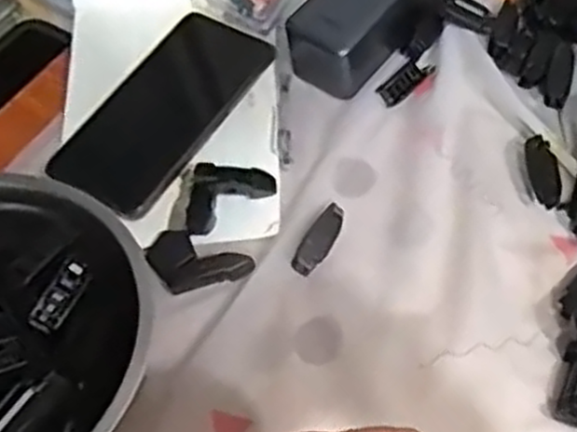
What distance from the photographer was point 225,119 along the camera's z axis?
21.25 inches

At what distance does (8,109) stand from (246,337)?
26.2 centimetres

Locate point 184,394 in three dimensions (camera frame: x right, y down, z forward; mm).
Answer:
(-59, 106, 438)

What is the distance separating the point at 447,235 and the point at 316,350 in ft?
0.376

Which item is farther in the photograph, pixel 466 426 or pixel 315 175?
pixel 315 175

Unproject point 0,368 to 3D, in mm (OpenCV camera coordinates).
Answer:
(-142, 79, 400)

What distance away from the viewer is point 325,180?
50.8 centimetres

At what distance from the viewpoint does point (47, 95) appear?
588 mm

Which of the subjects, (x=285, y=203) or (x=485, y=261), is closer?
(x=485, y=261)

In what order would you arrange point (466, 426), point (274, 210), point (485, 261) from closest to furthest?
point (466, 426)
point (485, 261)
point (274, 210)

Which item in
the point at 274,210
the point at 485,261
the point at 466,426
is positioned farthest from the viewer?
the point at 274,210

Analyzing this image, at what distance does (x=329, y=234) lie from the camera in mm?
476

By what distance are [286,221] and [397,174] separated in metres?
0.083

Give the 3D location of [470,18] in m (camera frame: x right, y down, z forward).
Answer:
(0.138, -0.148, 0.549)

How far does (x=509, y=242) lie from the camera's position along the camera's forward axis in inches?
18.15

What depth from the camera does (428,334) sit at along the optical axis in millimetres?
434

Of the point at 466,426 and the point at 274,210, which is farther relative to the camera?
the point at 274,210

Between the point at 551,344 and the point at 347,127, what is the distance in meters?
0.212

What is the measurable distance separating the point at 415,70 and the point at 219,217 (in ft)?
0.597

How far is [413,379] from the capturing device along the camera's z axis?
422 millimetres

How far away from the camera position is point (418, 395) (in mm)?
418

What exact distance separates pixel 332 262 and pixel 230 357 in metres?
0.088

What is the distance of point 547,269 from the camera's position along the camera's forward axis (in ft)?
1.477
